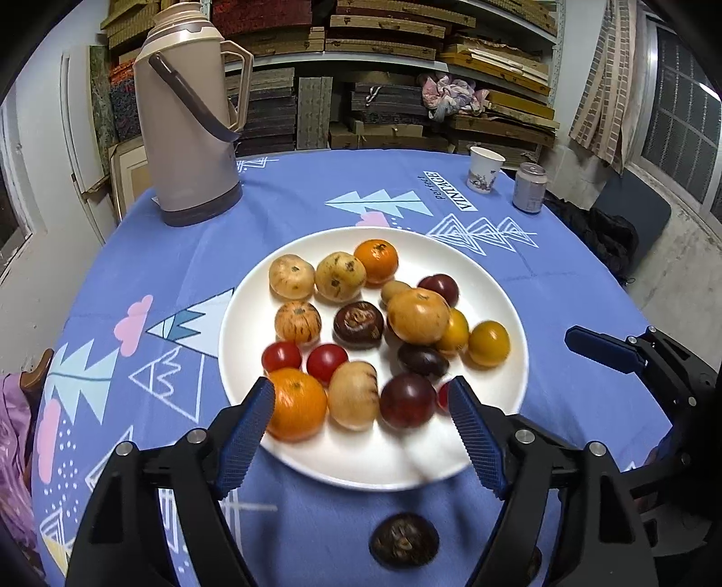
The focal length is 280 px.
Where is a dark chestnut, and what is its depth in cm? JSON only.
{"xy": [417, 359], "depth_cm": 19.1}
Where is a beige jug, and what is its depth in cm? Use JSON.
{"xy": [186, 113], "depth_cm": 25.2}
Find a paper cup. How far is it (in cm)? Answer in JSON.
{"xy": [487, 161], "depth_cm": 44.1}
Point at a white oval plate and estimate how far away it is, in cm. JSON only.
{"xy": [377, 459], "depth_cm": 17.0}
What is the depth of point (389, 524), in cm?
13.2
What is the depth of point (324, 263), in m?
0.239
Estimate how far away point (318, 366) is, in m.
0.192
